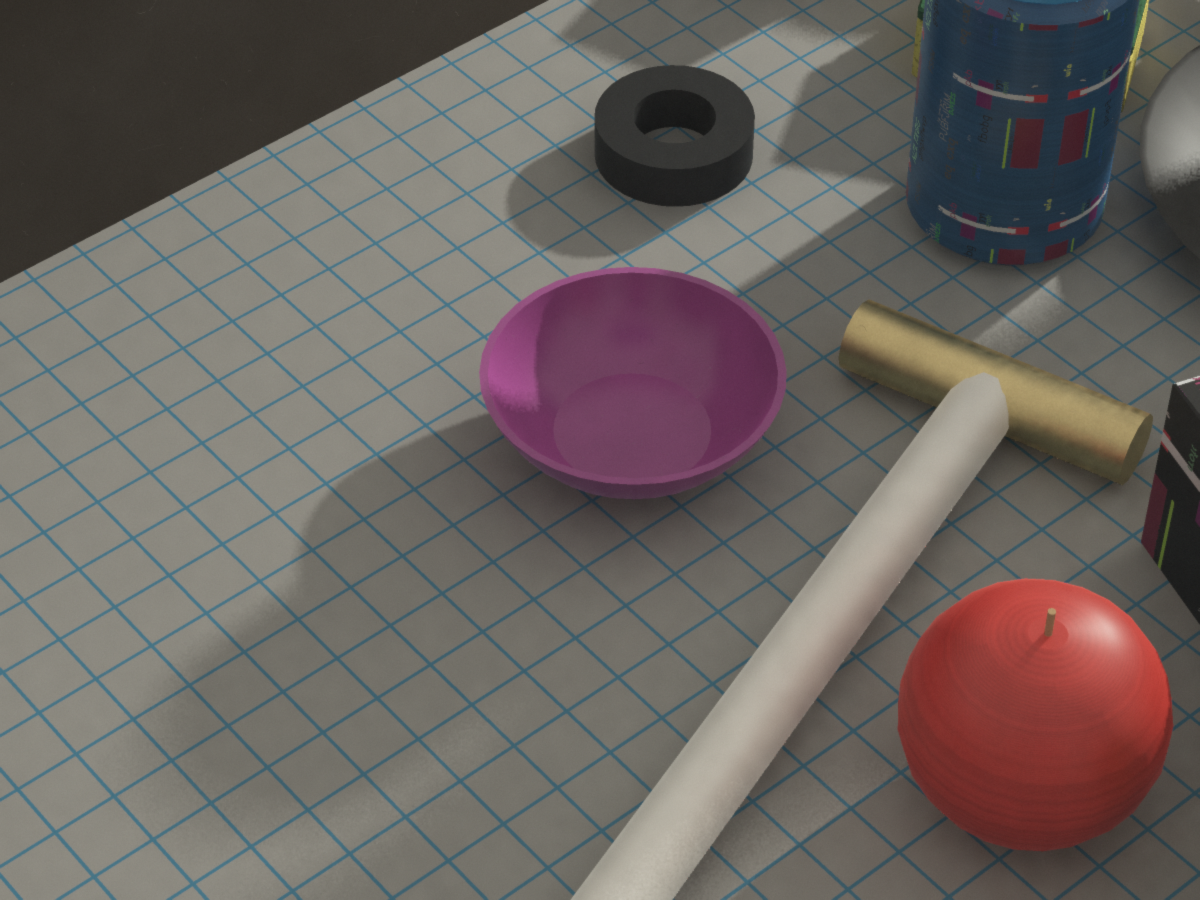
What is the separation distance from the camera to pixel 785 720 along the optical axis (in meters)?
0.930

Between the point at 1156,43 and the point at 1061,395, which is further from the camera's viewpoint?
the point at 1156,43

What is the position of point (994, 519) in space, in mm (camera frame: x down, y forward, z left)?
(24, 1015, -136)

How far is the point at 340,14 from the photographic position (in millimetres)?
1334

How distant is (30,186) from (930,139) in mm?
413

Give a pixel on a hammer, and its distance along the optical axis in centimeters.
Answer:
(862, 571), 96.5 centimeters

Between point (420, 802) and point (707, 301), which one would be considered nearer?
point (420, 802)

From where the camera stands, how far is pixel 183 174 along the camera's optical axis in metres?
1.326

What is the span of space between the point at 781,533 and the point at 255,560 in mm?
180

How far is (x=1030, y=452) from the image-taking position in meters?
1.037

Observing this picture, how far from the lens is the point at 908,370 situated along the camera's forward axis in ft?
3.405

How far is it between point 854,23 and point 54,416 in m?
0.374

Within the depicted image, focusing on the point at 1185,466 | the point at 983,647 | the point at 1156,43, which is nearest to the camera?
the point at 983,647

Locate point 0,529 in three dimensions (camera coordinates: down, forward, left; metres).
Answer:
(0.027, 1.011, 0.207)

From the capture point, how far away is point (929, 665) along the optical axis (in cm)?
88.9

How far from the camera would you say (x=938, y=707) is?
34.69 inches

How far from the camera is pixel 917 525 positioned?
3.229 ft

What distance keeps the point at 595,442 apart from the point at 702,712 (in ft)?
0.403
